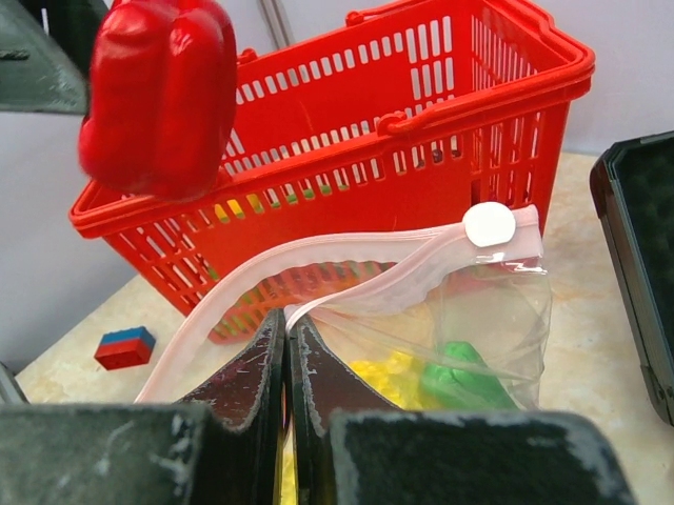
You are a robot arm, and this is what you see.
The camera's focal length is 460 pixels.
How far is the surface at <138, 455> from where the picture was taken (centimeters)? 3.0
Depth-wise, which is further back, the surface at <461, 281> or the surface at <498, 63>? surface at <498, 63>
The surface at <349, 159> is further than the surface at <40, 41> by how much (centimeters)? 18.3
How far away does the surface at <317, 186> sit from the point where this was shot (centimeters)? 38.4
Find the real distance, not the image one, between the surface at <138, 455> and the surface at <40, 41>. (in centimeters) 20.8
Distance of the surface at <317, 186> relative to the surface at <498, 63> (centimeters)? 26.8
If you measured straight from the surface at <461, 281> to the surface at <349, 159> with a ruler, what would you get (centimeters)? 21.4
